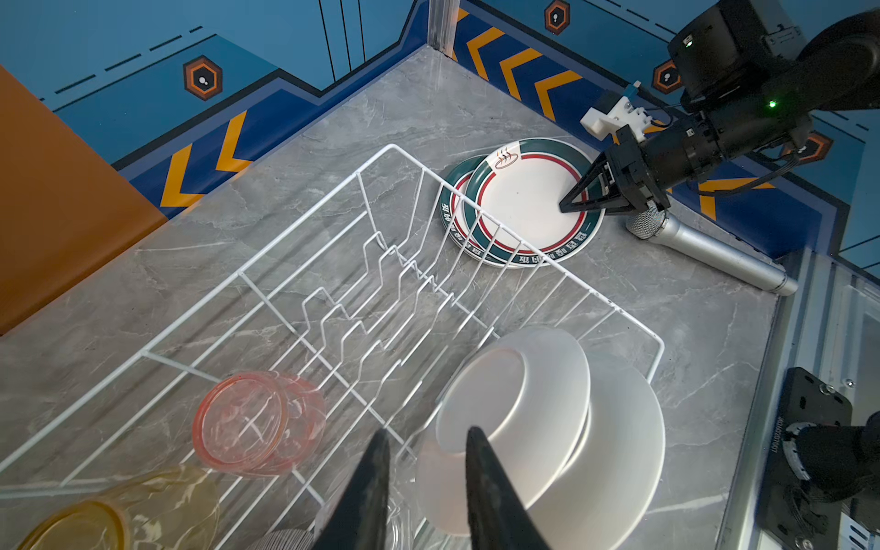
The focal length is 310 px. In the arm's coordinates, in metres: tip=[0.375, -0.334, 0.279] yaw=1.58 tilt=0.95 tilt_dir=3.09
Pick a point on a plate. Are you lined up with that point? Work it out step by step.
Plate: pixel (520, 182)
Spot straight below the gripper: (406, 446)
Offset right in the image ≈ 0.159 m
Offset up in the image ≈ 0.320 m
Image right, in the arm's axes = (cos(yaw), sin(yaw)) = (cos(1.58), sin(1.58)) = (-0.009, 1.000)
Image up, in the arm's axes = (-sin(yaw), cos(yaw)) = (-1.000, -0.009)
Move = offset right · image right + offset up · image up = 0.159 · (-0.009, 1.000) + 0.320 · (-1.000, -0.009) = (-0.321, 0.156) m
New position = tip + move = (0.375, -0.334) + (-0.321, 0.156) = (0.054, -0.178) m
Length of the move = √((-0.321)² + 0.156²) = 0.357 m
Lined up (within 0.02 m)? 0.357 ≥ 0.02, so no
